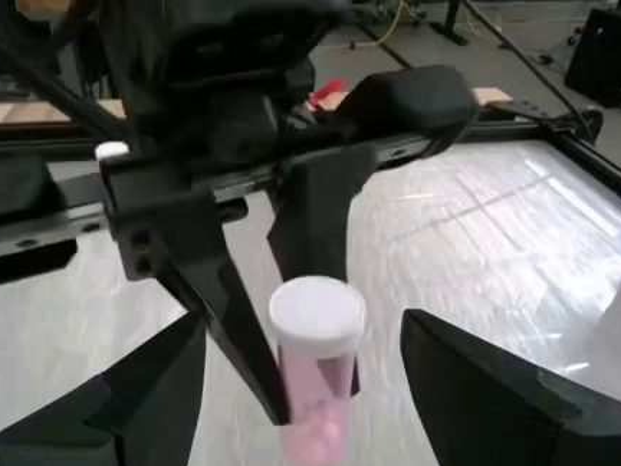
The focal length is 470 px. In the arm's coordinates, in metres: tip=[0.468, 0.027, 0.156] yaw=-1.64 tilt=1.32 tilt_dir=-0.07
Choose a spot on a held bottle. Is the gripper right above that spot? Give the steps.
Held bottle: at (314, 366)
Where the gripper would land: (313, 354)
Error right in the image ≈ 0.002 m
Error up in the image ≈ 0.006 m (measured parallel to the ground, though from here the point appears below the landing spot)
Image right, in the arm's axes = (cos(yaw), sin(yaw)) = (cos(-1.64), sin(-1.64)) = (-0.069, -0.998)
Image up, in the arm's axes = (-sin(yaw), cos(yaw)) = (0.998, -0.069)
Move = error right * image right + error up * image up = 0.002 * (-0.069, -0.998) + 0.006 * (0.998, -0.069) = (0.006, -0.002) m
Target = tip + move = (0.468, 0.027) + (0.006, -0.002) = (0.474, 0.025) m
Distance to move = sqrt(0.006^2 + (-0.002)^2) = 0.006 m
Lined up (within 0.02 m)? 0.006 < 0.02, so yes
